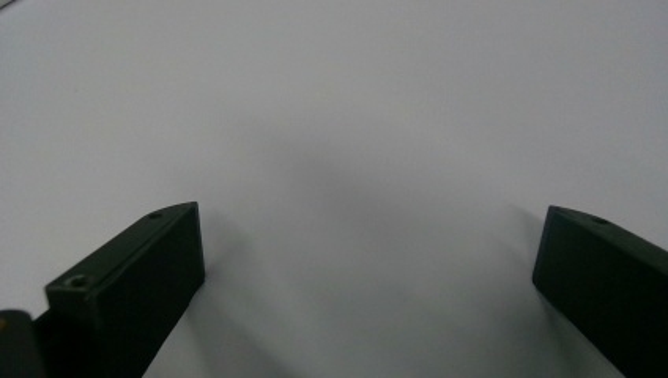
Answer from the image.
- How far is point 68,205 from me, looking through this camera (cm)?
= 14.3
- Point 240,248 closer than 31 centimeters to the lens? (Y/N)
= Y
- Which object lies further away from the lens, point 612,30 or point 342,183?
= point 612,30
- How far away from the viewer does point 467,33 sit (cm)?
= 17.1
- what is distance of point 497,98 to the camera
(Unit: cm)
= 15.6
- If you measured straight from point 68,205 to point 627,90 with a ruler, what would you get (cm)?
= 25.1
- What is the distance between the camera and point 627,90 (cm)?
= 15.5
